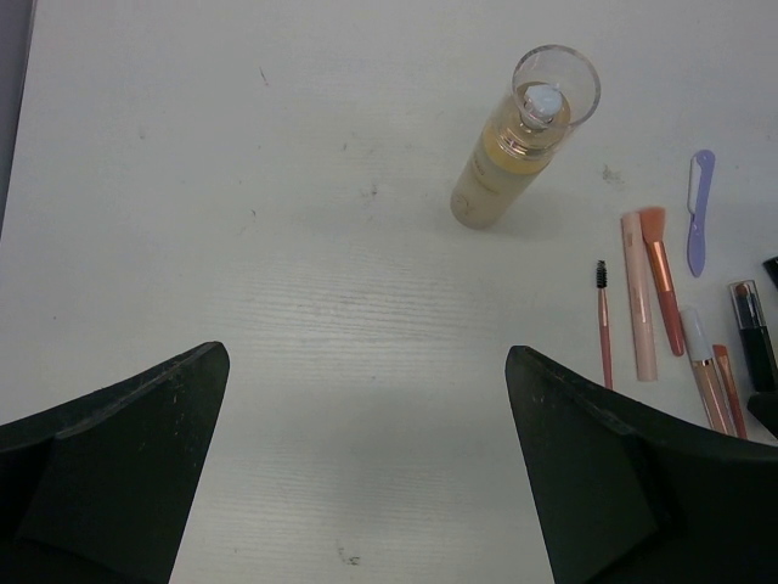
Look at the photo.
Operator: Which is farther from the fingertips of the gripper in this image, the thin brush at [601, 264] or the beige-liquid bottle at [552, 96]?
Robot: thin brush
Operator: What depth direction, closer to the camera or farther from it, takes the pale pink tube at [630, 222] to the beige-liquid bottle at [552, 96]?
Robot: closer
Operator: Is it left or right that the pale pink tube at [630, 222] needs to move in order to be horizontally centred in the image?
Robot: left
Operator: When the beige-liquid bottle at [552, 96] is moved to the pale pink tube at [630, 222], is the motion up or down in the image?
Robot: down
